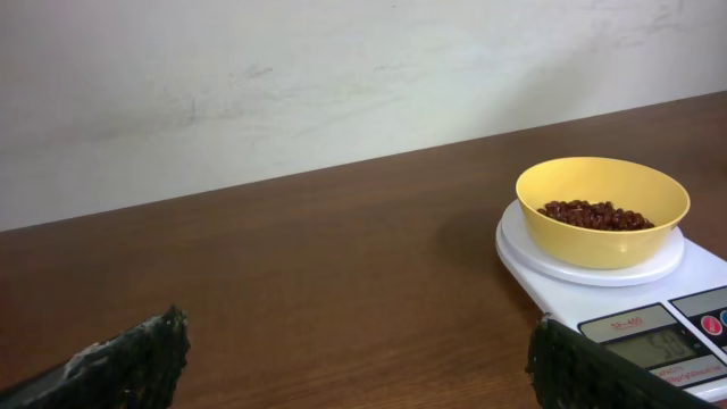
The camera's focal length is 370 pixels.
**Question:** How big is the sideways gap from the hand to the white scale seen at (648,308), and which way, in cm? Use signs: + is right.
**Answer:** 21.0

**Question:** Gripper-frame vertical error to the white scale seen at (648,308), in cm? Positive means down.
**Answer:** 11.4

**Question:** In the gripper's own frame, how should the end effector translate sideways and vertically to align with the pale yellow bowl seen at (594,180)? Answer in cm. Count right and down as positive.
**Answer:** 22.2, 6.1

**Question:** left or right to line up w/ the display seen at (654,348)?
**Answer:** right

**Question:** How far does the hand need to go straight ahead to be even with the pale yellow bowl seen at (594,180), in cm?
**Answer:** 25.6

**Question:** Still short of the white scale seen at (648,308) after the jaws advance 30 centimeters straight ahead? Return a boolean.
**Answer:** false

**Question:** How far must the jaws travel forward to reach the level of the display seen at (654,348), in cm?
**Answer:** 10.9

